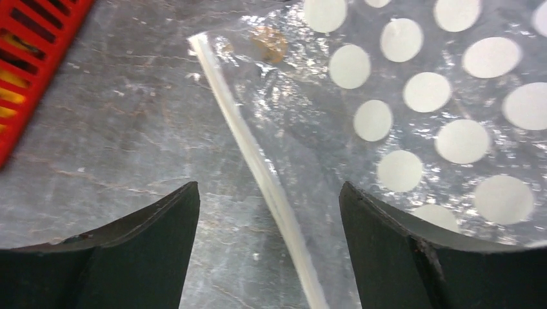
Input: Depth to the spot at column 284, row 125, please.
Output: 8.7 inches.
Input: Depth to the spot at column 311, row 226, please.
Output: 8.0 inches.
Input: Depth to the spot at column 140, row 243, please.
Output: 3.2 inches.
